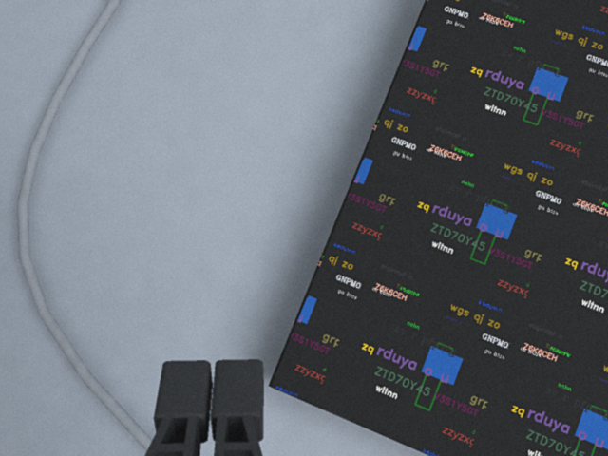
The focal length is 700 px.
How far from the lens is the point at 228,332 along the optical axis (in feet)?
0.873

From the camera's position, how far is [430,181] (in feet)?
0.817

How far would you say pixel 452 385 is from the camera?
0.238 metres

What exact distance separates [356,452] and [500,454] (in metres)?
0.052

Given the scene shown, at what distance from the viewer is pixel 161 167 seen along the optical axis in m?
0.278

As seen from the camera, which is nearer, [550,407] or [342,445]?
[550,407]

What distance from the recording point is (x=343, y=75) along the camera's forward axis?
0.919 feet

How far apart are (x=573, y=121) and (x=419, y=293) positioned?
0.269 feet

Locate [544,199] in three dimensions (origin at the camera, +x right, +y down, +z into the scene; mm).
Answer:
(84, -10, 246)

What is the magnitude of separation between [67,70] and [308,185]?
10.9cm

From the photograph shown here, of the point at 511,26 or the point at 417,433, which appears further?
the point at 511,26

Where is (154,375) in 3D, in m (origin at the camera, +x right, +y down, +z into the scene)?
(-0.057, 0.056, 0.265)

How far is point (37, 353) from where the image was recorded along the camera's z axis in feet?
0.880

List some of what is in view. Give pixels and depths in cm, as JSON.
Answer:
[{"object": "book", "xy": [511, 239], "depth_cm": 24.4}]

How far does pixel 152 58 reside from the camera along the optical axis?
0.285 m

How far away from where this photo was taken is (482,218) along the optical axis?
0.246 m

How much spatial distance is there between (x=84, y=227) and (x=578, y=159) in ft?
0.614
